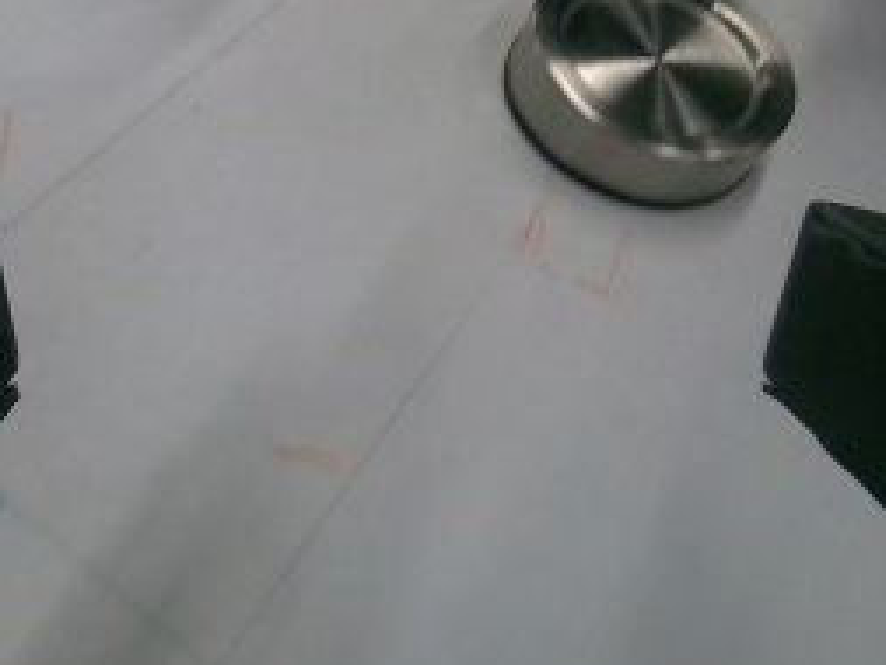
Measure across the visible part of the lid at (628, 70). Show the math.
Real size ~ 6.8 cm
Opposite edges: (534, 7), (761, 159)
Apparent size = sqrt((761 - 534)**2 + (159 - 7)**2) = 273 px
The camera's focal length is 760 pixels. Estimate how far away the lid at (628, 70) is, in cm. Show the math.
Depth = focal length * real size / apparent size = 760 * 6.8 / 273 = 18.9 cm
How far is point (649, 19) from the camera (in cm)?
20.3
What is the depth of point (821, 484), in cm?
16.5
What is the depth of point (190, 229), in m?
0.173
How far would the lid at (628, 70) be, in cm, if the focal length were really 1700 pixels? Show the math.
Depth = focal length * real size / apparent size = 1700 * 6.8 / 273 = 42.3 cm
